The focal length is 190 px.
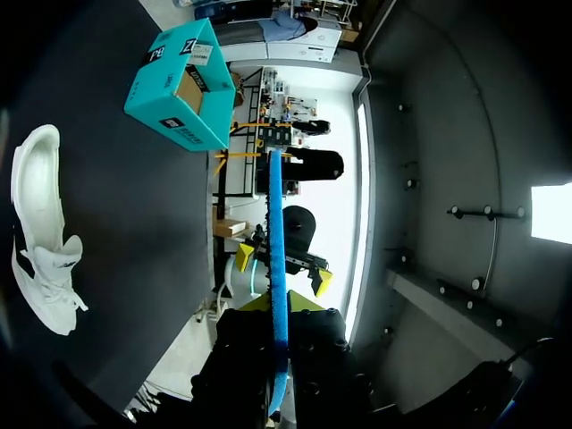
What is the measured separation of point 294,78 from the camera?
9.214ft

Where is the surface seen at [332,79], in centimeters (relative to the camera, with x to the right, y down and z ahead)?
(89.7, -263.4, 275.5)

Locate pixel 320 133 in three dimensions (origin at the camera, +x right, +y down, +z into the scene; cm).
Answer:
(52.3, -124.0, 251.1)

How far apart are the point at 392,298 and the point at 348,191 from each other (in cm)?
219.2

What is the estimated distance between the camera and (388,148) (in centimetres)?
283.3

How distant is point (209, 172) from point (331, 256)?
2.801 meters

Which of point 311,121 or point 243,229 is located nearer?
point 311,121

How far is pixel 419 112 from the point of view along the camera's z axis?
2199 mm

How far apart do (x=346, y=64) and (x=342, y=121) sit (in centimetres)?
119.7

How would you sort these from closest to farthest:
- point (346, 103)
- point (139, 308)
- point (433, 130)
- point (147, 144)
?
point (139, 308), point (147, 144), point (433, 130), point (346, 103)

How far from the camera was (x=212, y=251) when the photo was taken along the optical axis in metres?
0.963

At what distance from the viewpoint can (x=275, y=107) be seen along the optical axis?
301.9 centimetres

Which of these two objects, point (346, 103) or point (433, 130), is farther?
point (346, 103)

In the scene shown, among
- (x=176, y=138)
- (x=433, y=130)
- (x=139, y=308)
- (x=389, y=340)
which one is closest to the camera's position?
(x=139, y=308)

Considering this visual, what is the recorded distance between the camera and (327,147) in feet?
10.376

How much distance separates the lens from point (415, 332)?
2.070 meters

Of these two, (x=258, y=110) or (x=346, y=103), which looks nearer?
(x=258, y=110)

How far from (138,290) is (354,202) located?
3327mm

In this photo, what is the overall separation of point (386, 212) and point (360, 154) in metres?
1.114

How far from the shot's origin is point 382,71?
2.395m

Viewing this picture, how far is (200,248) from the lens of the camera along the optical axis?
2.652ft

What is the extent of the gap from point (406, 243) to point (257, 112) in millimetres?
3334

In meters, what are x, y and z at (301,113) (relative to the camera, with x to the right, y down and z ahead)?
(0.322, -1.976, 3.118)
